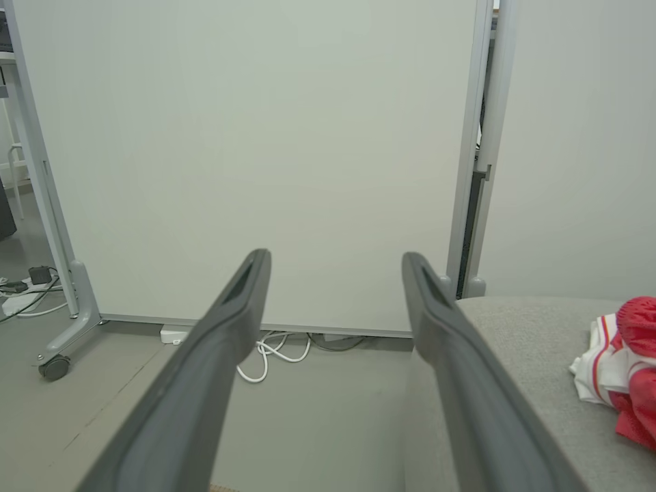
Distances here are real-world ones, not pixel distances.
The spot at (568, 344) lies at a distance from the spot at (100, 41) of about 0.978 m.
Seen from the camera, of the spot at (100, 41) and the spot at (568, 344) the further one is the spot at (100, 41).
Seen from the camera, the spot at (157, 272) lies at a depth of 0.890 m.
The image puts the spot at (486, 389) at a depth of 0.063 m.
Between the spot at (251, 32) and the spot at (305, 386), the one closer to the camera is the spot at (251, 32).
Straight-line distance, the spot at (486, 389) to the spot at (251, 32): 0.755 m.
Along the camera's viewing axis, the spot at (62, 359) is 0.840 m out.
